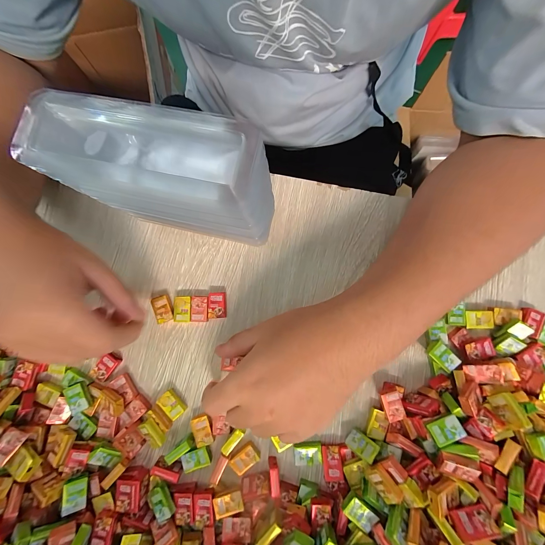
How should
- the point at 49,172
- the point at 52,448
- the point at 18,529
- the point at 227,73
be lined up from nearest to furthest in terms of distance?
the point at 49,172
the point at 18,529
the point at 52,448
the point at 227,73

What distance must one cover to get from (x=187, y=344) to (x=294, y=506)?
0.572 feet

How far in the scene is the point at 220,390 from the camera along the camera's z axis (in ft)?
0.622

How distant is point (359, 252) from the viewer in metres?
0.260

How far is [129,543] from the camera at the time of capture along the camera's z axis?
20.5cm

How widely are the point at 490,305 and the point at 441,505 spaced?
18.5 centimetres

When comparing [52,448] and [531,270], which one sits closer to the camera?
[52,448]

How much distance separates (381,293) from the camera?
0.568 ft

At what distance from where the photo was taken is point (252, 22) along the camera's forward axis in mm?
225

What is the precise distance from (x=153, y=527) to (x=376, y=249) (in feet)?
1.084

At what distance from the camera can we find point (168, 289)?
10.18 inches

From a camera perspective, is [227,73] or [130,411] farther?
[227,73]

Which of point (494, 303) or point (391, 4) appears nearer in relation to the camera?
point (391, 4)

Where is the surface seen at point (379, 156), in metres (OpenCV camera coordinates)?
(0.213, -0.230, 0.492)

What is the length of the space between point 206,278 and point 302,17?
0.838 feet

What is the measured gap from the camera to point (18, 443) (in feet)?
0.728

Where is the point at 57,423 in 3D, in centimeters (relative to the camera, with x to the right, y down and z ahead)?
(-20.5, 14.4, 23.7)

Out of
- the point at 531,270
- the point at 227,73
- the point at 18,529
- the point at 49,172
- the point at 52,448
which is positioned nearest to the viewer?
the point at 49,172

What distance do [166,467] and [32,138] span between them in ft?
0.896

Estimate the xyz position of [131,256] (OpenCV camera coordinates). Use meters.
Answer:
(-0.149, -0.017, 0.262)

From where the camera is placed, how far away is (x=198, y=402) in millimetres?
246

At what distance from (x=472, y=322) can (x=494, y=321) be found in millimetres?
22

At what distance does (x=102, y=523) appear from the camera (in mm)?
214
